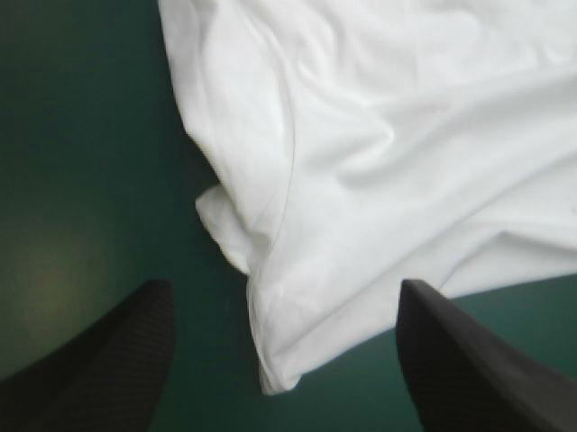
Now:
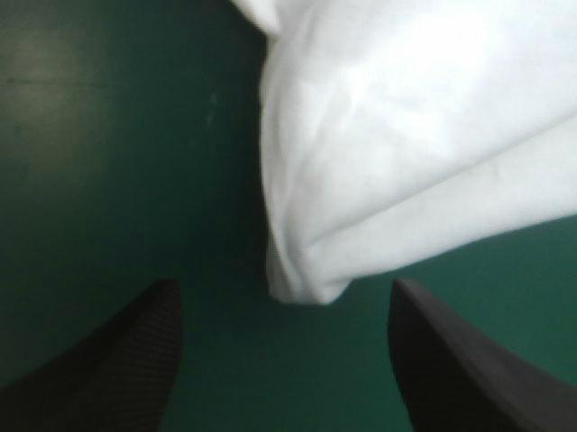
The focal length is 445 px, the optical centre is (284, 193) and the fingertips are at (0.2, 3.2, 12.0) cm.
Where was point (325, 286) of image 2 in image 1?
[287, 381]
